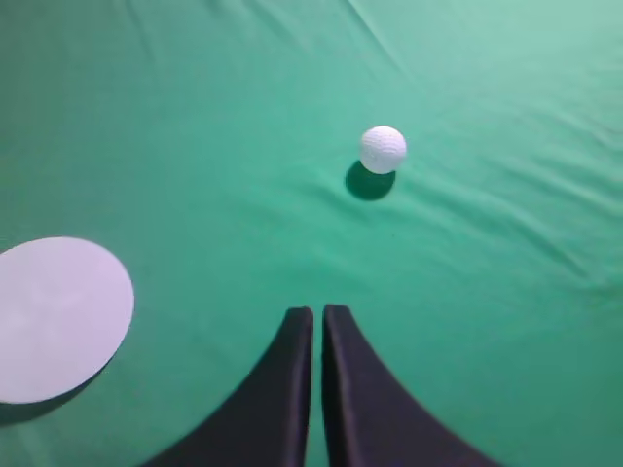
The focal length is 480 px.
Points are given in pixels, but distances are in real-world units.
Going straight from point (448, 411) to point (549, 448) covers 6 cm.
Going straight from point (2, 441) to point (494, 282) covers 34 cm.
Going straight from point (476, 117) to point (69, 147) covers 35 cm.
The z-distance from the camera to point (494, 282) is 35 cm.
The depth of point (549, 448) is 30 cm.
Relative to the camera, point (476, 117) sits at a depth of 43 cm.
